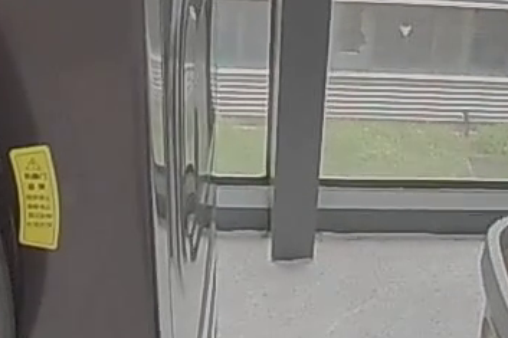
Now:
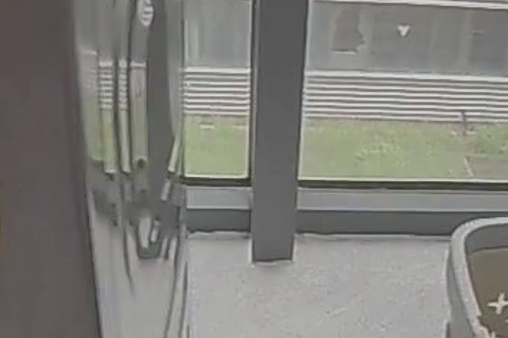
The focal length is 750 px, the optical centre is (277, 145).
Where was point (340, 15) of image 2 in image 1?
[342, 15]
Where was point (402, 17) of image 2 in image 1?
[403, 18]
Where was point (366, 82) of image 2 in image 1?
[367, 82]
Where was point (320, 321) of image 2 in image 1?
[342, 319]
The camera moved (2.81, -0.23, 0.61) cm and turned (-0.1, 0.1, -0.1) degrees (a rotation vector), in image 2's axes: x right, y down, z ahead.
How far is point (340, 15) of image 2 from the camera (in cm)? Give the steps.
Match in image 1: (342, 15)
Lens distortion: small
With the camera's turn undone = (342, 15) rotated by (0.1, -0.1, 0.1) degrees = (341, 14)
Disparity in x = 341 − 340 = 1 px, too small to triangulate
Estimated depth ≈ 111.4 cm
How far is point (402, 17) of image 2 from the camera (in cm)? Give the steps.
Match in image 1: (403, 18)
Lens distortion: small
With the camera's turn undone = (403, 18) rotated by (0.1, -0.1, 0.1) degrees = (402, 17)
Disparity in x = 402 − 402 = 0 px, too small to triangulate
Estimated depth ≈ 111.9 cm
